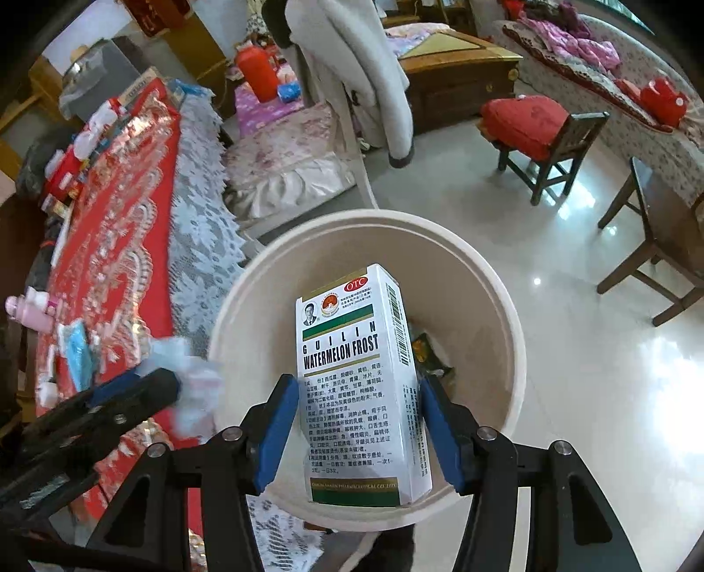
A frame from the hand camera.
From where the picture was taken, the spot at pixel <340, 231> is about 9 in away.
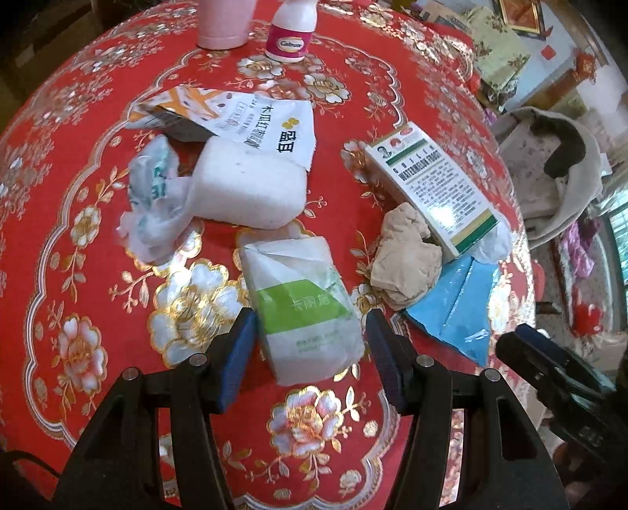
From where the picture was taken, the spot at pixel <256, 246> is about 5 in away.
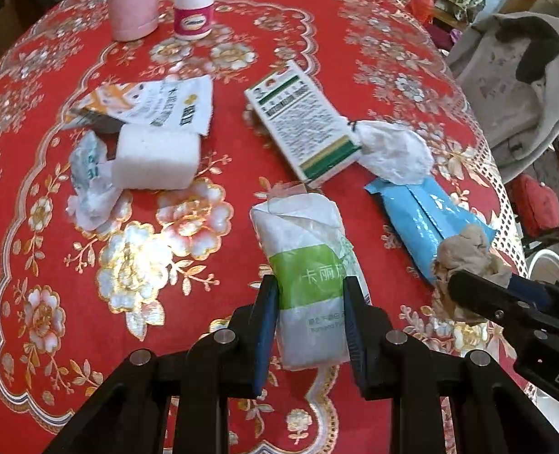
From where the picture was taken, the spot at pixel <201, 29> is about 10 in away.
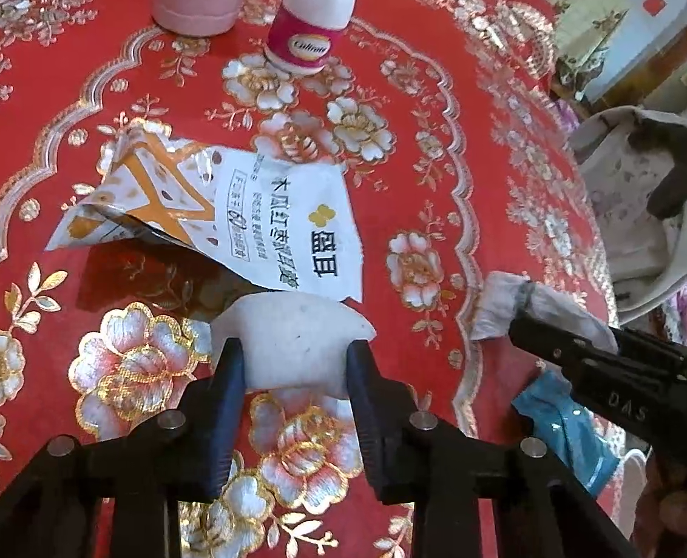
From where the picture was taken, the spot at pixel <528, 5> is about 20 in away.
